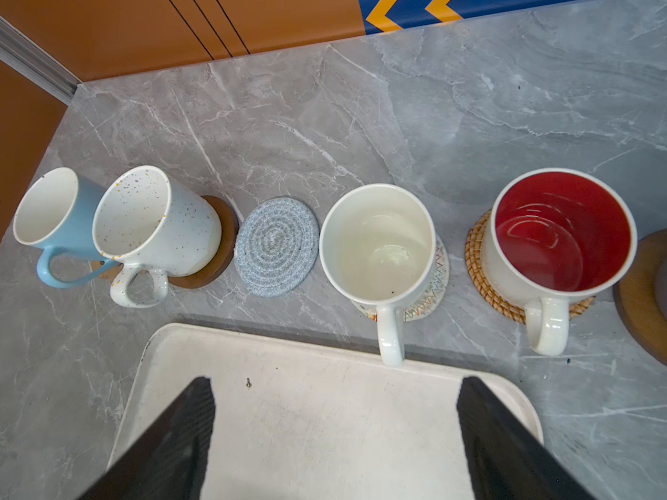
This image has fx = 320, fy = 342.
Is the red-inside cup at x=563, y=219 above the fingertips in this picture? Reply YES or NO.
YES
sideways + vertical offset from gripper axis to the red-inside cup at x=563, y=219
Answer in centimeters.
right 19.1 centimetres; down 4.2 centimetres
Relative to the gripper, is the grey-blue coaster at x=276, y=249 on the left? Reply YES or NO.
YES
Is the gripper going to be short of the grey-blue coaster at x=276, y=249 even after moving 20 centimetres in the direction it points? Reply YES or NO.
YES
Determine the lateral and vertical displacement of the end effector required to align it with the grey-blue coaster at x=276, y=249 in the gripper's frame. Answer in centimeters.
left 6.8 centimetres; down 11.2 centimetres
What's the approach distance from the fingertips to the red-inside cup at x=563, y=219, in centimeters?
approximately 17.5 centimetres
